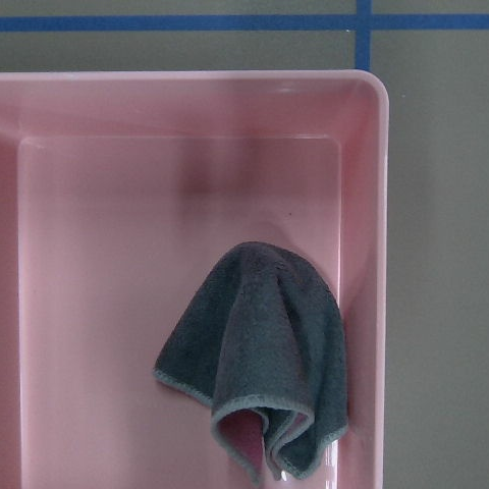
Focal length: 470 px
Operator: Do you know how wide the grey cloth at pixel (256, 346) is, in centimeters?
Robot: 12.6 cm
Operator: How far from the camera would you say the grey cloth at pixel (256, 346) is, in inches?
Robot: 9.9 in
